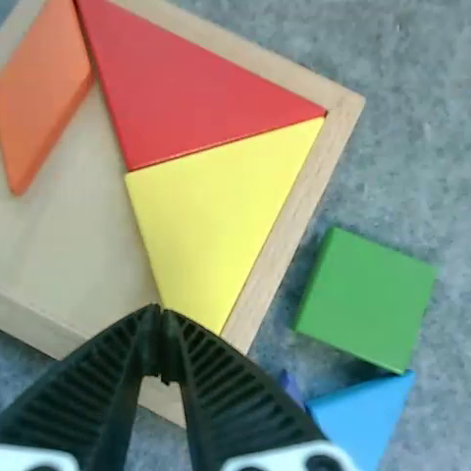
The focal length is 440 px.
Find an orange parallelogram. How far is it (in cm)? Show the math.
Position in the image: (37, 93)
Edge pixels: (0, 70), (72, 116)
Size in pixels = √((72 - 0)² + (116 - 70)²) = 85 px
Physical size ≈ 2.7 cm
Distance = focal length × physical size / size in pixels = 440 × 2.7 / 85 = 14.0 cm
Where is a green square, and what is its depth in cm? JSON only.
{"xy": [366, 294], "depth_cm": 13.8}
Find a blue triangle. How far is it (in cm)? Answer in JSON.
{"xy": [356, 417], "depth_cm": 13.3}
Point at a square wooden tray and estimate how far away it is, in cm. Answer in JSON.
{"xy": [335, 147], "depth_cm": 14.6}
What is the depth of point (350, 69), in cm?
16.1
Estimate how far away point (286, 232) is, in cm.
14.1
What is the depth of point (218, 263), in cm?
13.8
